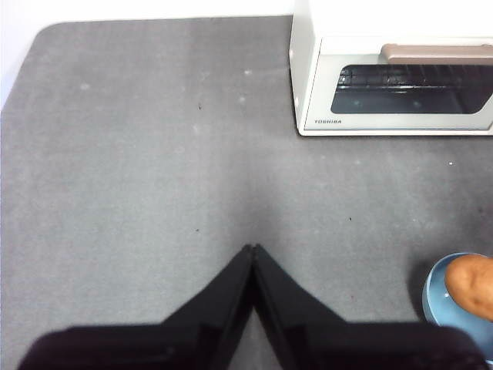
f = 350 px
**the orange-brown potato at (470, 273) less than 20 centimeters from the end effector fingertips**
Nope.

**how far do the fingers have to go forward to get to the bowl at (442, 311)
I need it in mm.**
237 millimeters.

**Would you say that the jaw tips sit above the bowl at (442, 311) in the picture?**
Yep.

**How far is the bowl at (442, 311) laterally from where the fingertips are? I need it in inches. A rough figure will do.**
Right 9 inches.

